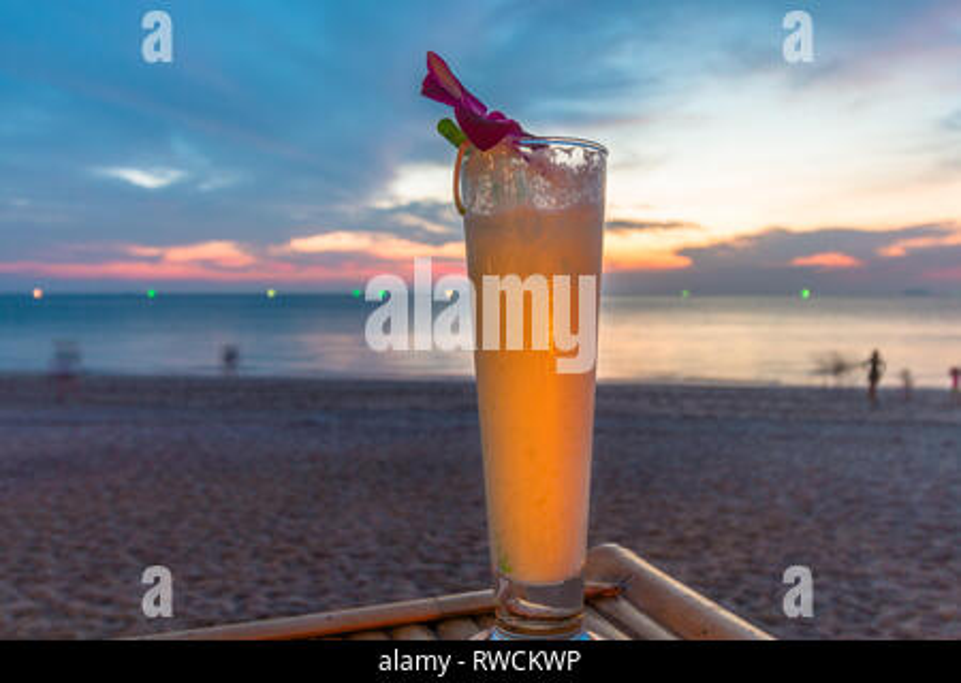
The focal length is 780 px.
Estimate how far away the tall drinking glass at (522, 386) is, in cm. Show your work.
Endpoints: (535, 138), (513, 637)
Actual size ~ 23.2 cm
Size in the image = sqrt((535 - 513)**2 + (637 - 138)**2) = 499 px
Distance from the camera = focal length * actual size / size in the image = 780 * 23.2 / 499 = 36.3 cm
